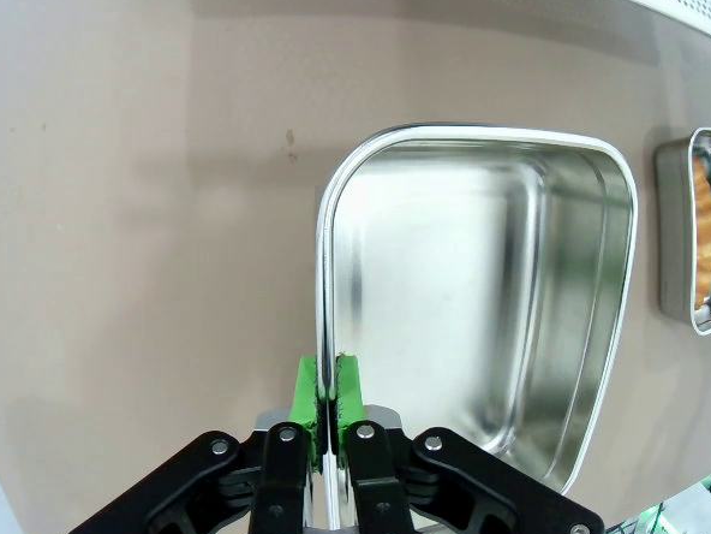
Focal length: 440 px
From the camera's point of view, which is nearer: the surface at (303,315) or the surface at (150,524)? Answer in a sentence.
The nearer to the camera, of the surface at (303,315) and the surface at (150,524), is the surface at (150,524).
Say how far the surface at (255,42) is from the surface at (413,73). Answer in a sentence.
The actual distance between the surface at (255,42) and the surface at (413,73) is close to 117 mm.
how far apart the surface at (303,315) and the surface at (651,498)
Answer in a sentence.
Taking depth into account, the surface at (303,315) and the surface at (651,498) are 478 mm apart.
